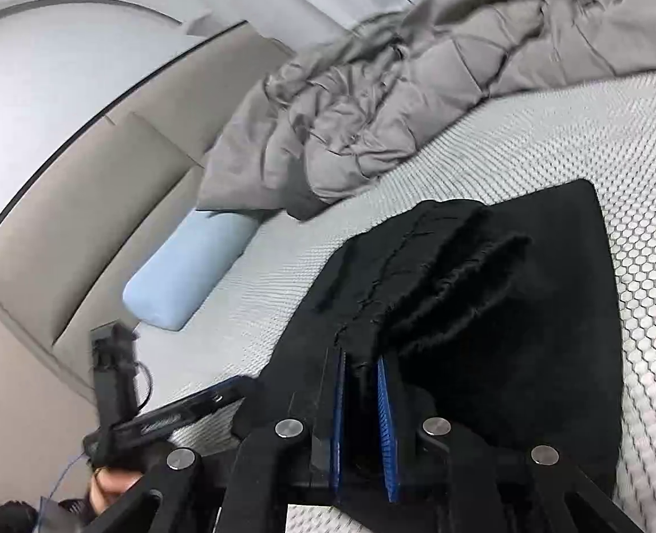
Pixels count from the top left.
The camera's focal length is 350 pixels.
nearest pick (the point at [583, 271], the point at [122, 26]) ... the point at [583, 271]
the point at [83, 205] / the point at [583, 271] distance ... 156 cm
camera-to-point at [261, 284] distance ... 73 cm
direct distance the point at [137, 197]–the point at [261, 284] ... 94 cm
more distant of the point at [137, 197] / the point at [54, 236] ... the point at [137, 197]
